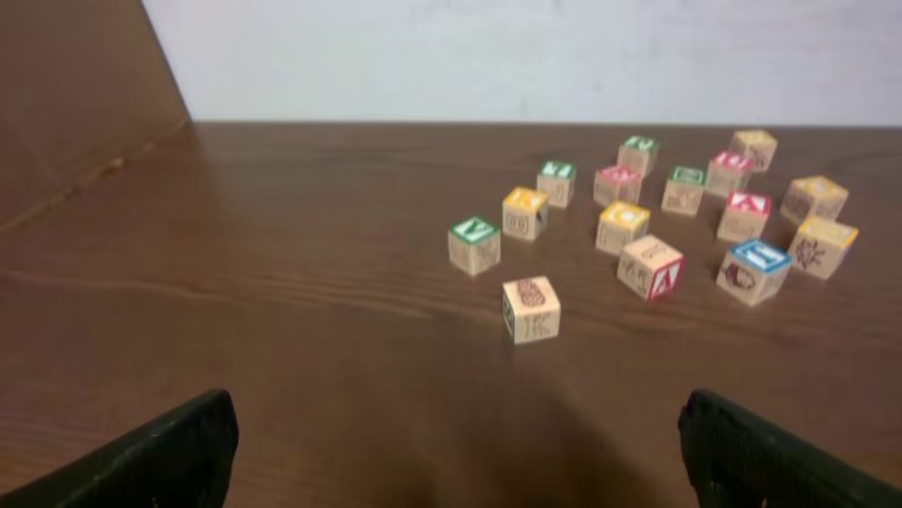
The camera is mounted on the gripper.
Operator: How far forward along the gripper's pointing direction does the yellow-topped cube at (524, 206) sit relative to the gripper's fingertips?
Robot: 28.4 centimetres.
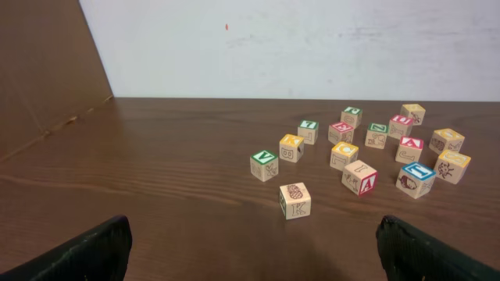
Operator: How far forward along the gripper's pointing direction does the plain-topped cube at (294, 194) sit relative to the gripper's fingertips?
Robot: 16.8 centimetres.
